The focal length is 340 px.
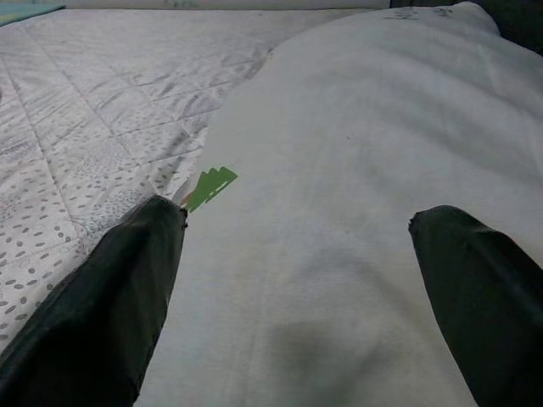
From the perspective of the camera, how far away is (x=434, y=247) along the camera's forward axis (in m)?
0.091

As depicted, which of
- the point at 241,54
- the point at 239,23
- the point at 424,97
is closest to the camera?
the point at 424,97

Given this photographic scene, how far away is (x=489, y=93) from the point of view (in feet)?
0.640

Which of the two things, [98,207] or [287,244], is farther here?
[98,207]

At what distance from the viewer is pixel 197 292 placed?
160 mm

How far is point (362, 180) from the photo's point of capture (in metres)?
0.162

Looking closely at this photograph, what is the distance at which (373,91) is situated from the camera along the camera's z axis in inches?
8.49

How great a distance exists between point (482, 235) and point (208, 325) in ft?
0.366

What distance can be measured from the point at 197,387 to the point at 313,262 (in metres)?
0.068

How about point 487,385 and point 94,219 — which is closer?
point 487,385

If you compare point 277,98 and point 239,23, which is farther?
point 239,23

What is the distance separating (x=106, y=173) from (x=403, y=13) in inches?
16.08

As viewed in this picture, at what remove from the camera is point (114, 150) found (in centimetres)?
51.1

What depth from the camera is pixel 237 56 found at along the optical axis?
85.1cm

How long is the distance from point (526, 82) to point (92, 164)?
0.486m

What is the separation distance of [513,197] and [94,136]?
56.2 centimetres

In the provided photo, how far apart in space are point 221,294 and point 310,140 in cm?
9.8

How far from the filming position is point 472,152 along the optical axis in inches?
6.30

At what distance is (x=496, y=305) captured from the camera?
0.217 ft

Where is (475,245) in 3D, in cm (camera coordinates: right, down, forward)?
(4.4, 1.0, 7.4)

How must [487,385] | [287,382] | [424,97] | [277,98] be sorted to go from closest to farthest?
1. [487,385]
2. [287,382]
3. [424,97]
4. [277,98]

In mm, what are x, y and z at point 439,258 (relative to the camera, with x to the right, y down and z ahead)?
(43, 15, 88)

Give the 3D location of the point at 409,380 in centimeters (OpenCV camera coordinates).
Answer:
(4.4, 5.7, 10.9)
